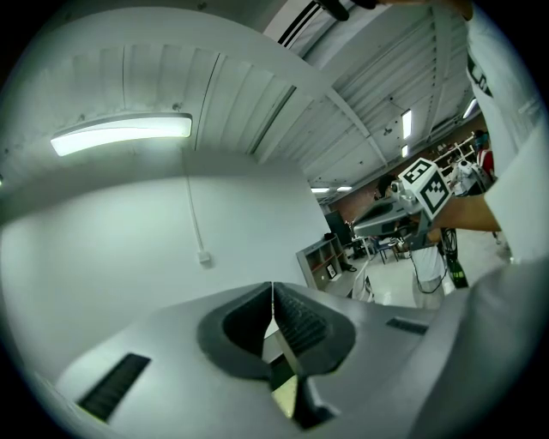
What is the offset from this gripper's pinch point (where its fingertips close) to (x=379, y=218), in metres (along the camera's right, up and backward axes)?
(0.187, 0.055, -0.091)

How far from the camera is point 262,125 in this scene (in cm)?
131.1

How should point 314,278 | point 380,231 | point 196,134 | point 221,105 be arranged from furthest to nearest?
point 314,278 → point 196,134 → point 221,105 → point 380,231

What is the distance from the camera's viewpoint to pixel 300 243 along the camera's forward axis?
164.0cm

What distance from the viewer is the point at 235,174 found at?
1.50 m

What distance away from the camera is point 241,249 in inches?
47.50

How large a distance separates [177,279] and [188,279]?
0.271 ft

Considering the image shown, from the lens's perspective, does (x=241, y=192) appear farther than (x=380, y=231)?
Yes

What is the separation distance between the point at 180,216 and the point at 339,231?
232.9 cm

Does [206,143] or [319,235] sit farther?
[319,235]

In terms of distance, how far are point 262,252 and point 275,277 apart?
300 millimetres

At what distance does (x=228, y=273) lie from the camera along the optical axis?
3.471 ft

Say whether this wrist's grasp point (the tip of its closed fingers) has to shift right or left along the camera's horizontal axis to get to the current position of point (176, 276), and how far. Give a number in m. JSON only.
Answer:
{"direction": "left", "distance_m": 0.775}

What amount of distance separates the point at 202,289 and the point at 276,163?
1967 millimetres

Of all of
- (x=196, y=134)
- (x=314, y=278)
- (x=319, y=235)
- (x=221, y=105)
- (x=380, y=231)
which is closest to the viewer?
(x=380, y=231)

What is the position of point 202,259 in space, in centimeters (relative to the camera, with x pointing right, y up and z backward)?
(-58.9, -33.5, -96.7)

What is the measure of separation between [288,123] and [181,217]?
147.8cm

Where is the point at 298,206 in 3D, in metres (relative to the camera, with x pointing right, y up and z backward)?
(0.355, 0.190, -1.889)

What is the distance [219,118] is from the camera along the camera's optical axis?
41.85 inches

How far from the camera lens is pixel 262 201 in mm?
1562

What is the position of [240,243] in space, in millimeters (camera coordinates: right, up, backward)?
(-327, -236, -1229)

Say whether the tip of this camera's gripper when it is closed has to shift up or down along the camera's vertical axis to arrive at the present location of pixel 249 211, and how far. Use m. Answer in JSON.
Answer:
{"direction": "up", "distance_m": 0.138}

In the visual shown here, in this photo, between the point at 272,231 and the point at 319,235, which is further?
the point at 319,235

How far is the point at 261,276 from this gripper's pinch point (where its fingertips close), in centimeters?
121.8

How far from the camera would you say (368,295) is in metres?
1.25

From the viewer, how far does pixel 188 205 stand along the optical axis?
108.1 cm

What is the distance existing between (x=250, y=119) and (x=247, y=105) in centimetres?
17.6
